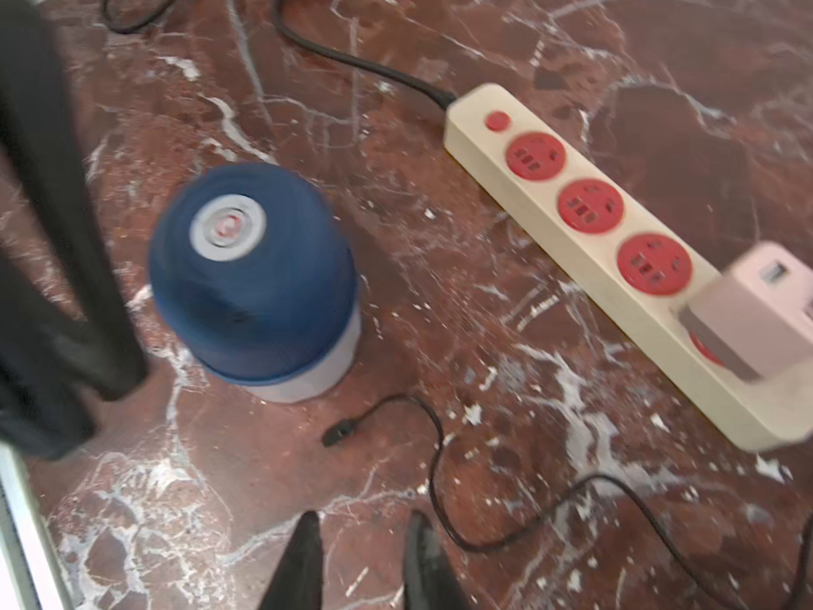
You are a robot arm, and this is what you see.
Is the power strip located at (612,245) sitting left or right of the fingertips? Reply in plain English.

Right, judging by the image.

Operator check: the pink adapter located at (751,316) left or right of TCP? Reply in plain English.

Right, judging by the image.

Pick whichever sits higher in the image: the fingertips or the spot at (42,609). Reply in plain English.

The fingertips are higher in the image.

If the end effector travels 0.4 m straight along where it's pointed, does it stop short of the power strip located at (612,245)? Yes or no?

no

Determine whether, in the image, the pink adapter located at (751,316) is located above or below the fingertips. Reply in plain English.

In the image, the pink adapter located at (751,316) is above the fingertips.

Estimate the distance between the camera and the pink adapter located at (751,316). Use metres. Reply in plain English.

Estimated at 0.181 m.

